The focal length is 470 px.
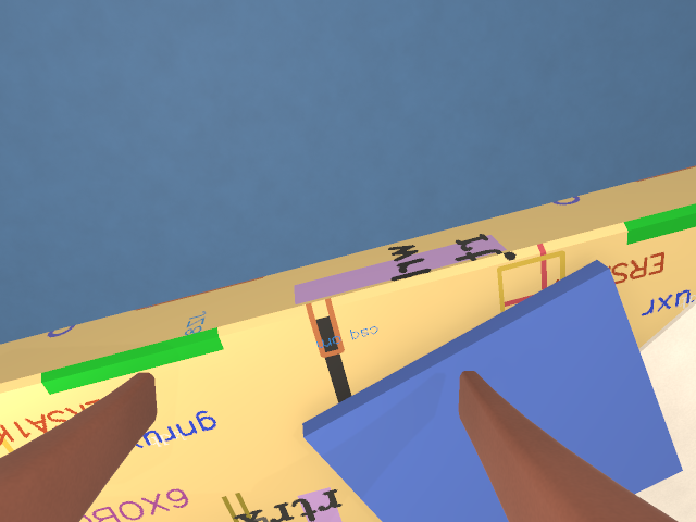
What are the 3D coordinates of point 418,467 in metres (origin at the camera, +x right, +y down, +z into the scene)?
(0.023, 0.069, 0.158)

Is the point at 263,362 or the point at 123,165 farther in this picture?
the point at 123,165

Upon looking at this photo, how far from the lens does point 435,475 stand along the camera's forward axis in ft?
0.529

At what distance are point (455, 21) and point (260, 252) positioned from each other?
642 mm

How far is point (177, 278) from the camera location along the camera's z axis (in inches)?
43.59

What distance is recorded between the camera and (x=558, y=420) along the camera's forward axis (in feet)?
0.516

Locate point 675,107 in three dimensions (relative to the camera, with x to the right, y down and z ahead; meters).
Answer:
(0.751, -0.353, 1.085)

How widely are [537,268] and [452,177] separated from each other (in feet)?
3.236

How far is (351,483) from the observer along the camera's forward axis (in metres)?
0.157

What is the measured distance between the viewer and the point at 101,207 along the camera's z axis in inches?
39.89

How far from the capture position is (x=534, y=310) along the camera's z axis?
0.137m

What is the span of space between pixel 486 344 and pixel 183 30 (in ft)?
3.111

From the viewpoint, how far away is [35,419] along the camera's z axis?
13.9 centimetres

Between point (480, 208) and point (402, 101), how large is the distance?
1.043 ft

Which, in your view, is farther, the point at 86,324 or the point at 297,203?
the point at 297,203

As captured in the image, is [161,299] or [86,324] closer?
[86,324]

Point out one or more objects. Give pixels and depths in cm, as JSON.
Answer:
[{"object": "tile", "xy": [535, 367], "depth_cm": 14.6}]

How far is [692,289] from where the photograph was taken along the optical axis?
15.0cm
